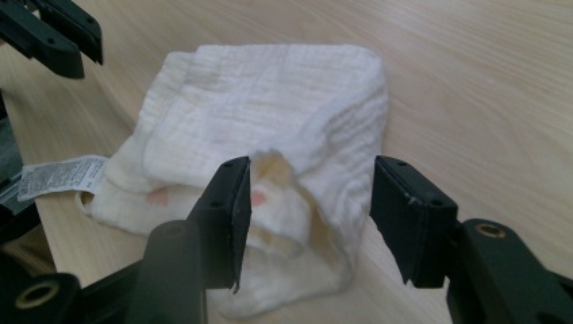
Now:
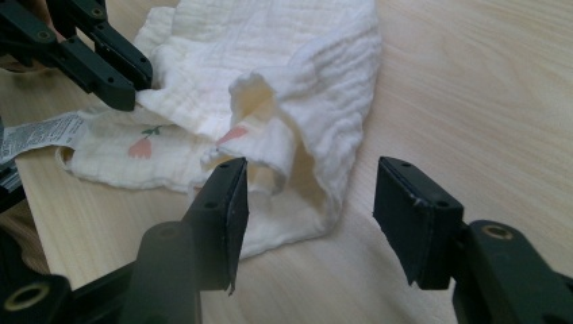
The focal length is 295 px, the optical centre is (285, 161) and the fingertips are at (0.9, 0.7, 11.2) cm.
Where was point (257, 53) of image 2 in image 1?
[269, 107]
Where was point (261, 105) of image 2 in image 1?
[275, 165]
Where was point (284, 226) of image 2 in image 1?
[299, 284]
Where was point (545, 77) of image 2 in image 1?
[541, 140]
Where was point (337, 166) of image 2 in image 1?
[350, 231]
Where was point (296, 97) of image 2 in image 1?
[311, 171]
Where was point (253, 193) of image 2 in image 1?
[270, 255]
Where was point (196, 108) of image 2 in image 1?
[210, 161]
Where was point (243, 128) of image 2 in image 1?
[261, 194]
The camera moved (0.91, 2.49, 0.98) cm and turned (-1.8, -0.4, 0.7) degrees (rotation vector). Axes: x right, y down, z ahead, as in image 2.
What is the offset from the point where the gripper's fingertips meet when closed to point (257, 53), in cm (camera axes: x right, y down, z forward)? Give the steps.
In image 1: (269, 107)
Lens distortion: small
With the camera's turn undone = (269, 107) rotated by (1.8, 0.4, -0.7) degrees = (270, 98)
Parallax in y = 98 − 53 = 45 px
Pixels from centre = 98 − 161 = -63 px
Depth = (focal length × move down − pixels from centre × move ahead) ÷ parallax = (295 × 2.49 − (-63) × 0.98) ÷ 45 = (734.55 − (-61.74)) ÷ 45 = 796.29 ÷ 45 = 17.7 cm
Right of the camera = (x − centre x) × depth ÷ focal length = (257 − 285) × 17.7 ÷ 295 = -1.7 cm
Down from the camera = (y − centre y) × depth ÷ focal length = (53 − 161) × 17.7 ÷ 295 = -6.5 cm
From the fingertips = (right, down, depth) − fingertips = (-1.7, -6.5, 17.7) − (0.9, 0.7, 11.2) = (-2.6, -7.2, 6.5) cm
Would the fingertips close on that exact spot? no
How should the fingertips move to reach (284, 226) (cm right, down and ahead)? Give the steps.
In image 1: (299, 284)
Lens distortion: small
With the camera's turn undone = (299, 284) rotated by (1.8, 0.4, -0.7) degrees = (302, 273)
Parallax in y = 273 − 226 = 47 px
Pixels from centre = 273 − 161 = 112 px
Depth = (focal length × move down − pixels from centre × move ahead) ÷ parallax = (295 × 2.49 − 112 × 0.98) ÷ 47 = (734.55 − 109.76) ÷ 47 = 624.79 ÷ 47 = 13.3 cm
Right of the camera = (x − centre x) × depth ÷ focal length = (284 − 285) × 13.3 ÷ 295 = 0.0 cm
Down from the camera = (y − centre y) × depth ÷ focal length = (226 − 161) × 13.3 ÷ 295 = 2.9 cm
From the fingertips = (right, down, depth) − fingertips = (0.0, 2.9, 13.3) − (0.9, 0.7, 11.2) = (-0.9, 2.2, 2.1) cm
Would the fingertips close on that exact spot? no
